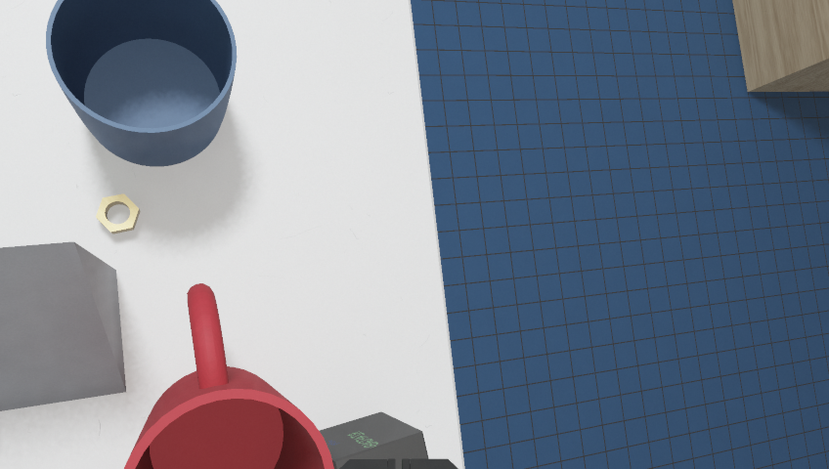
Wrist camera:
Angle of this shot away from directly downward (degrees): 20
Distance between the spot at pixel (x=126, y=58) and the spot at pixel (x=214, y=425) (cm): 18
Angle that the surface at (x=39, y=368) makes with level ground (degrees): 64
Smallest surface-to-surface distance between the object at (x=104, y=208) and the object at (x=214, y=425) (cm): 5
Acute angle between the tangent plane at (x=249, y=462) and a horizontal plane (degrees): 0
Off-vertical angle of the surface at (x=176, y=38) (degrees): 4
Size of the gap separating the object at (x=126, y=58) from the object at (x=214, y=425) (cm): 6
